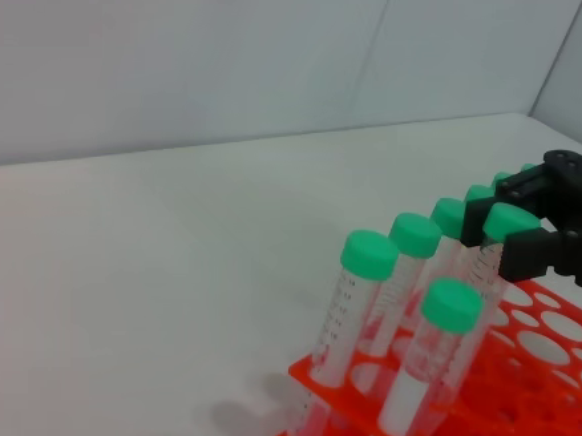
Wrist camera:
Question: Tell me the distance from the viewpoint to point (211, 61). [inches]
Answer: 23.4 in

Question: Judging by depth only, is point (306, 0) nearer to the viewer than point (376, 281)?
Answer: no

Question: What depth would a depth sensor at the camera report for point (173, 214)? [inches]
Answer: 20.9 in

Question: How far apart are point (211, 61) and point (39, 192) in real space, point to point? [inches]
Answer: 6.4 in

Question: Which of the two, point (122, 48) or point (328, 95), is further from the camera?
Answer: point (328, 95)

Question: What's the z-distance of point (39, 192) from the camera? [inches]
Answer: 19.9 in

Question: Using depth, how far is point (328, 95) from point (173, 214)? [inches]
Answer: 9.5 in

